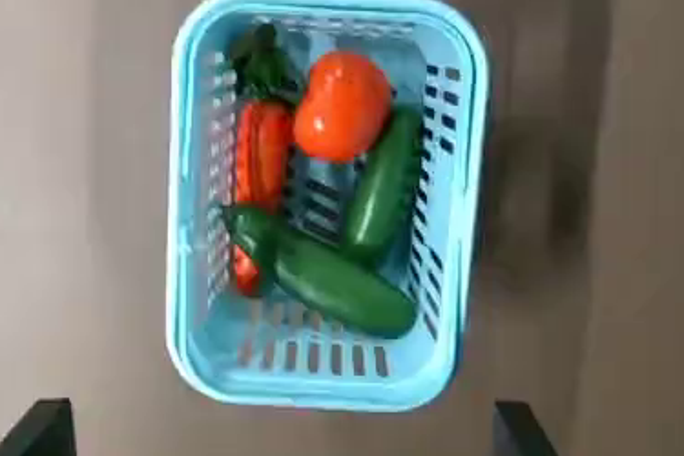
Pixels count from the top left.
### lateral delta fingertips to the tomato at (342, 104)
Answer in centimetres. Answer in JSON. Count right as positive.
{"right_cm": 1.8}

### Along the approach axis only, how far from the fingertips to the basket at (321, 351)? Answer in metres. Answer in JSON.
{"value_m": 0.364}

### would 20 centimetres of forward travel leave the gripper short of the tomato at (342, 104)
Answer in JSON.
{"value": true}

